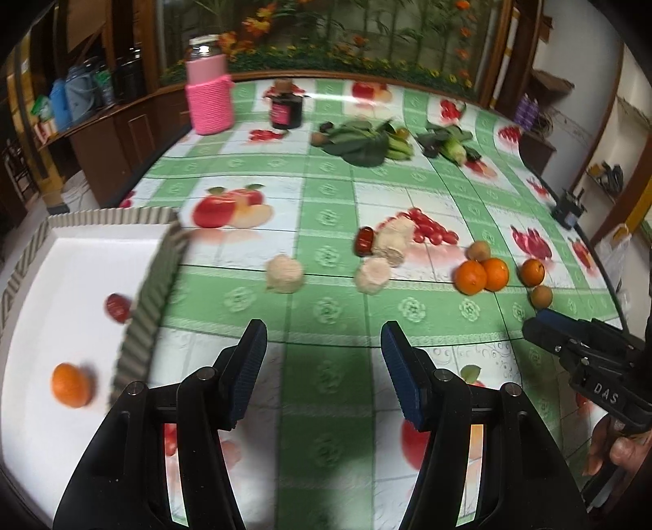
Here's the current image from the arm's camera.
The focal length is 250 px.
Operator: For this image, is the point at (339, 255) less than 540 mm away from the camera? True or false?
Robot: True.
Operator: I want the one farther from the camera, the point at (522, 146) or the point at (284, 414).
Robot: The point at (522, 146).
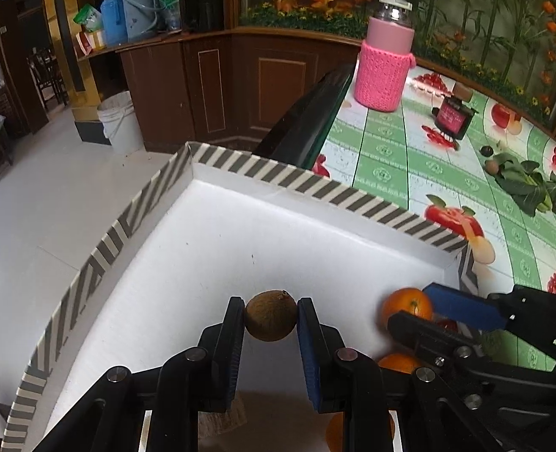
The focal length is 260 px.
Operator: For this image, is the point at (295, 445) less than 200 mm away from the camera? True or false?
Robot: True.
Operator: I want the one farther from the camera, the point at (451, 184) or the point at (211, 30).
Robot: The point at (211, 30).
